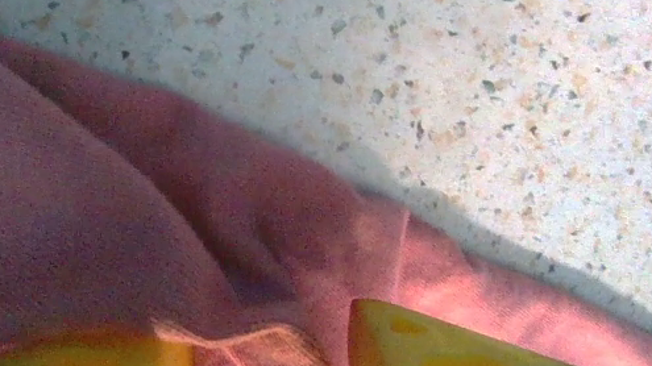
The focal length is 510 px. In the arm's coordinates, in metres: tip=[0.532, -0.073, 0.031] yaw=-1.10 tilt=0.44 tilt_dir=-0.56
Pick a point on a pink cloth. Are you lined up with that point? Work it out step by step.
Pink cloth: at (33, 194)
Spot straight below the gripper: (270, 325)
Gap right in the image ≈ -0.036 m
Gap up in the image ≈ 0.030 m
Image right, in the arm's axes = (cos(yaw), sin(yaw)) = (cos(-1.10), sin(-1.10)) = (0.454, -0.891)
Image up, in the arm's axes = (-sin(yaw), cos(yaw)) = (0.891, 0.454)
Move = gap right × image right + gap up × image up = -0.036 × (0.454, -0.891) + 0.030 × (0.891, 0.454) = (0.010, 0.046) m
Goal = tip + move = (0.532, -0.073) + (0.010, 0.046) = (0.542, -0.027) m
Distance to move = √(0.010² + 0.046²) = 0.047 m
Lined up (within 0.02 m)? 0.047 ≥ 0.02, so no
